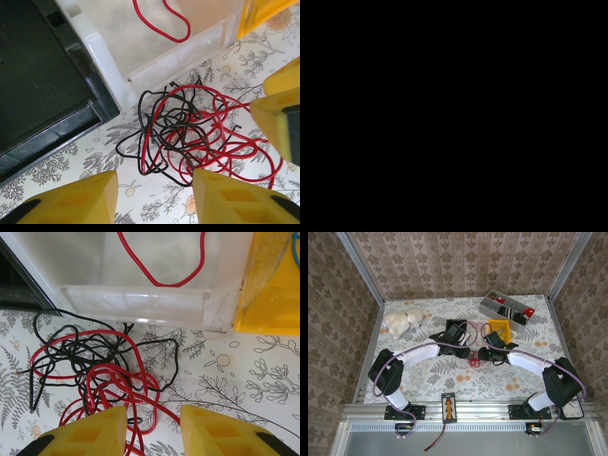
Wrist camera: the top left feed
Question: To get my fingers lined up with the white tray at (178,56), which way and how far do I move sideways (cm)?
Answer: right by 1.9 centimeters

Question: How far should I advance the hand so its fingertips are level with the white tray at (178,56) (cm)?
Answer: 7.6 centimeters

